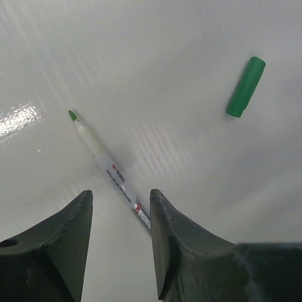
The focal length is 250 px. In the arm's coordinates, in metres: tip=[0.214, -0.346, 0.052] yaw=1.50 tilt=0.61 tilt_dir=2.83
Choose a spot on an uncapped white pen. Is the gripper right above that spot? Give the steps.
Uncapped white pen: at (106, 167)
Spot straight below the gripper: (115, 177)
Offset right in the image ≈ -0.007 m
Offset up in the image ≈ 0.008 m
Image right, in the arm's axes = (cos(yaw), sin(yaw)) = (cos(1.50), sin(1.50)) = (0.071, 0.997)
Image up, in the arm's axes = (-sin(yaw), cos(yaw)) = (-0.997, 0.071)
Move = offset right * image right + offset up * image up = -0.007 * (0.071, 0.997) + 0.008 * (-0.997, 0.071) = (-0.008, -0.006) m
New position = tip + move = (0.214, -0.346) + (-0.008, -0.006) = (0.206, -0.352) m
Distance to move = sqrt((-0.008)^2 + (-0.006)^2) = 0.010 m
Lined up (within 0.02 m)? 0.010 < 0.02, so yes
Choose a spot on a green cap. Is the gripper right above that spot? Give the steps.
Green cap: at (246, 86)
Spot straight below the gripper: (115, 177)
Offset right in the image ≈ 0.093 m
Offset up in the image ≈ 0.065 m
Image right, in the arm's axes = (cos(yaw), sin(yaw)) = (cos(1.50), sin(1.50)) = (0.071, 0.997)
Image up, in the arm's axes = (-sin(yaw), cos(yaw)) = (-0.997, 0.071)
Move = offset right * image right + offset up * image up = 0.093 * (0.071, 0.997) + 0.065 * (-0.997, 0.071) = (-0.058, 0.097) m
New position = tip + move = (0.214, -0.346) + (-0.058, 0.097) = (0.156, -0.249) m
Distance to move = sqrt((-0.058)^2 + 0.097^2) = 0.113 m
Lined up (within 0.02 m)? 0.113 >= 0.02, so no
